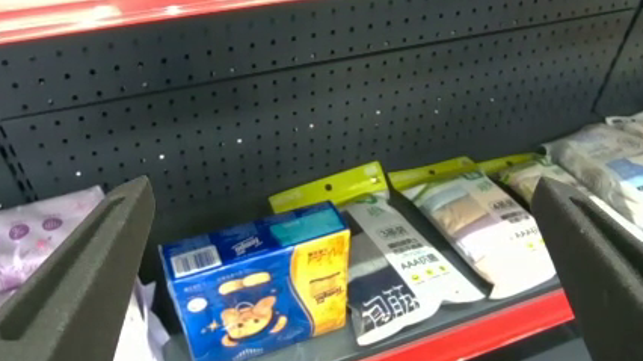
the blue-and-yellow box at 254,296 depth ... 0.431 m
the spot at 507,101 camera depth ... 0.736 m
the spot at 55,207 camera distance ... 0.524 m
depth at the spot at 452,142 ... 0.740 m
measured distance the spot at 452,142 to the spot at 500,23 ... 0.173 m
